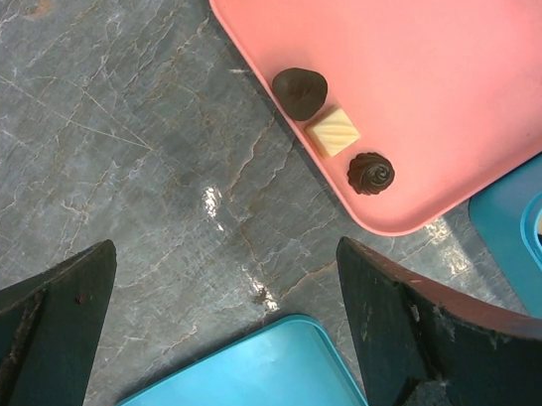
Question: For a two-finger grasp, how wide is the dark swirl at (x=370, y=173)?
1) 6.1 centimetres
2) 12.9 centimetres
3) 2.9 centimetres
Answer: 3)

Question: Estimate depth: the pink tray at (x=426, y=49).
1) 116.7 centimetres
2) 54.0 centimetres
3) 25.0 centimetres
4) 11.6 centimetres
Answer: 3)

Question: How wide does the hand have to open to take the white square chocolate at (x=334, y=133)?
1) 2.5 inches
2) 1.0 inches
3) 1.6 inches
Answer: 2)

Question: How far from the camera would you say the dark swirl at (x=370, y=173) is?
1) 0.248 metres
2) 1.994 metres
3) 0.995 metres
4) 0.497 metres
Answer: 1)

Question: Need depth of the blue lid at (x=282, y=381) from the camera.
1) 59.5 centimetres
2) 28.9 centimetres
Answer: 2)

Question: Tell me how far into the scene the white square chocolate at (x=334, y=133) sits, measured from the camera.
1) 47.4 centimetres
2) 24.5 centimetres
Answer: 2)

